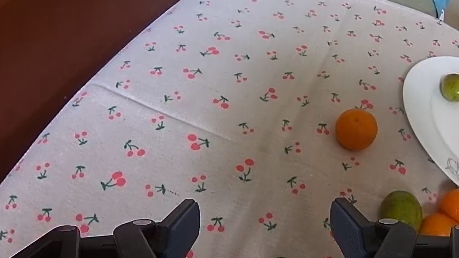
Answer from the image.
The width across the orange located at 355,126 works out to 3.3 centimeters.
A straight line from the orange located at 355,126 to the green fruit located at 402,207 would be 7.4 centimeters long.
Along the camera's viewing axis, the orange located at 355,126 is 25.8 centimeters out.
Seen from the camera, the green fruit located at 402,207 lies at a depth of 20.9 centimeters.
